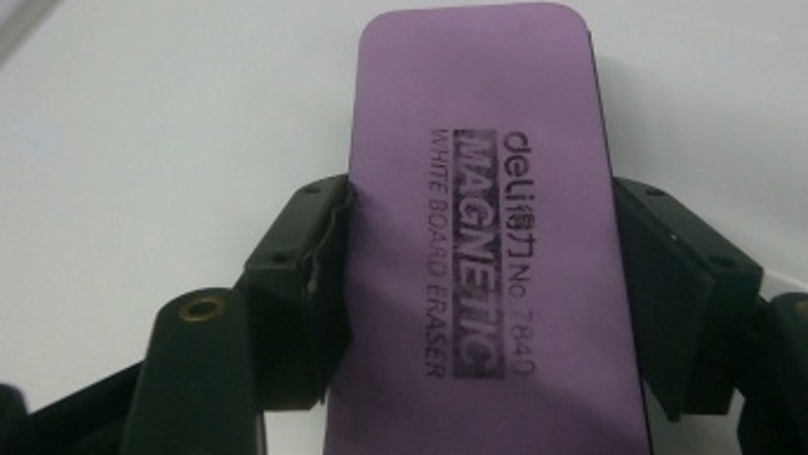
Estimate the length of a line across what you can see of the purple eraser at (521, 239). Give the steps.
Physical span ≈ 4.3 cm
Opposite edges: (349, 239), (616, 239)
Span in the image = 616 - 349 = 267 px
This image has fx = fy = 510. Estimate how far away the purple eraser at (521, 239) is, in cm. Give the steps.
Depth = focal length × physical span / span in the image = 510 × 4.3 / 267 = 8.2 cm
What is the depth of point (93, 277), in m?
0.148
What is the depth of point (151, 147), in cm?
16.3
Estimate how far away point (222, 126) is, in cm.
16.0
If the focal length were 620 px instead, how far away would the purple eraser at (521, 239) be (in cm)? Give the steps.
Depth = focal length × physical span / span in the image = 620 × 4.3 / 267 = 10.0 cm
